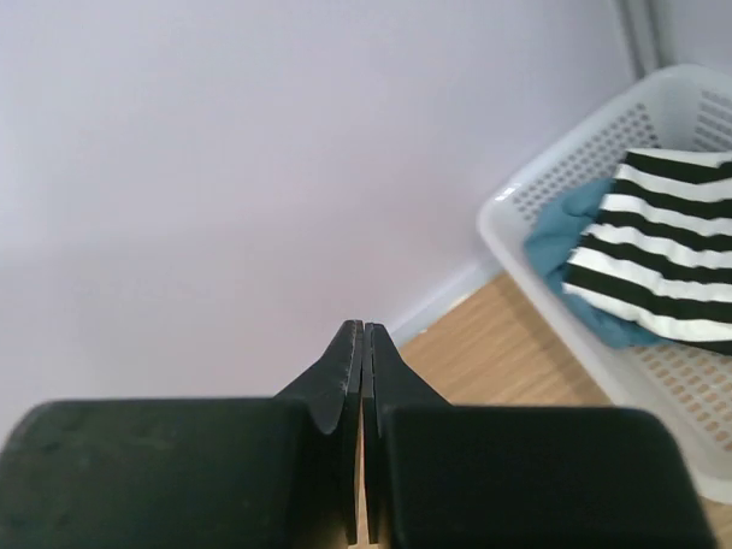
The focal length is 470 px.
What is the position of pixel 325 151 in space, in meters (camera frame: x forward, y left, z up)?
(0.440, 0.037, 0.115)

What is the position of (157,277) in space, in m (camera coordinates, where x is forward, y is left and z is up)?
(0.471, 0.208, -0.003)

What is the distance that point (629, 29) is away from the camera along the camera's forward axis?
1.489 ft

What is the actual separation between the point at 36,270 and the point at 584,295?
19.78 inches

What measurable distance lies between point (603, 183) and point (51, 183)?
51.5cm

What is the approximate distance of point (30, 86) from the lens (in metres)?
0.34

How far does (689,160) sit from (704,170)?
0.02 metres

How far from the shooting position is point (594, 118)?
0.50m

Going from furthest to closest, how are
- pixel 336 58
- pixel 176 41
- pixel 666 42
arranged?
pixel 666 42, pixel 336 58, pixel 176 41

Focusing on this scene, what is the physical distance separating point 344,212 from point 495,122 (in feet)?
0.59

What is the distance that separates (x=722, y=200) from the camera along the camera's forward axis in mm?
420

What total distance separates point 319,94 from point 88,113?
0.592 ft

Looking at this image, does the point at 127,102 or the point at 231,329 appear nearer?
the point at 127,102

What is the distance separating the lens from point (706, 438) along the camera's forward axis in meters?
0.38

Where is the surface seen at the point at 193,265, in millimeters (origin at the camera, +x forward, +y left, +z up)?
(475, 174, 9)

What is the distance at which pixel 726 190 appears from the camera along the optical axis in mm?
420

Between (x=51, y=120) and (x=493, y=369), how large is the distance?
18.77 inches

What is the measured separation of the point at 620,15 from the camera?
1.453 feet

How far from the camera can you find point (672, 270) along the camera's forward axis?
416 mm

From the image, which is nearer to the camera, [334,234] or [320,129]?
[320,129]

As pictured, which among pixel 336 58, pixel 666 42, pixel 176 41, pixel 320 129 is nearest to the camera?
pixel 176 41

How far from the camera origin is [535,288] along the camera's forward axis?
0.43 m

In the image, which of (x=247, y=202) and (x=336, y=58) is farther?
(x=247, y=202)
